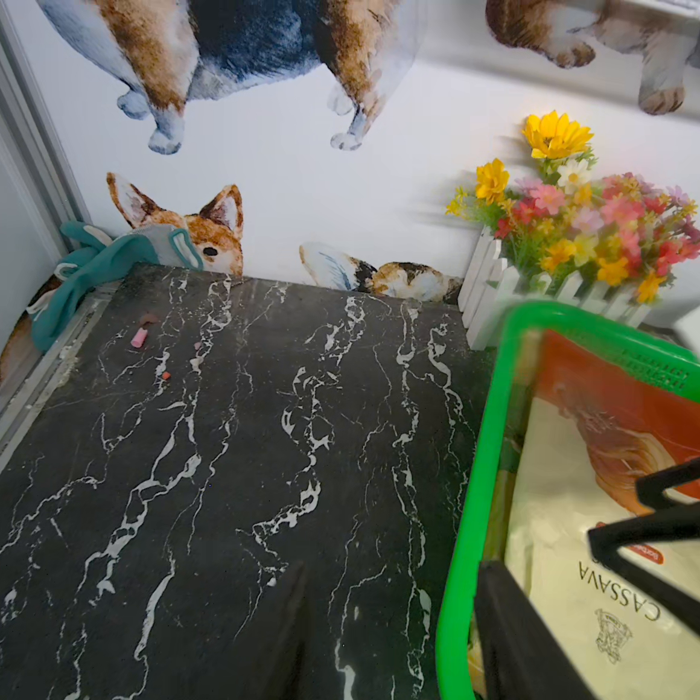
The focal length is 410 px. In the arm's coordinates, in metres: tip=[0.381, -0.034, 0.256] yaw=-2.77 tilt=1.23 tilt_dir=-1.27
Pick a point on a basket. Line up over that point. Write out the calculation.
Basket: at (655, 360)
Spot straight below the gripper: (329, 697)
Gap right in the picture ≈ 0.300 m
Gap up in the picture ≈ 0.251 m
Picture right, in the arm's axes = (cos(yaw), sin(yaw)) = (cos(-2.77), sin(-2.77)) = (-0.932, -0.363)
Picture up, in the arm's axes = (-sin(yaw), cos(yaw)) = (0.363, -0.932)
Move = gap right · picture right + gap up · picture up = 0.300 · (-0.932, -0.363) + 0.251 · (0.363, -0.932) = (-0.188, -0.343) m
Goal = tip + move = (0.381, -0.034) + (-0.188, -0.343) = (0.193, -0.377) m
Distance to move = √((-0.188)² + (-0.343)²) = 0.391 m
Already lined up (within 0.02 m)? 0.391 ≥ 0.02, so no
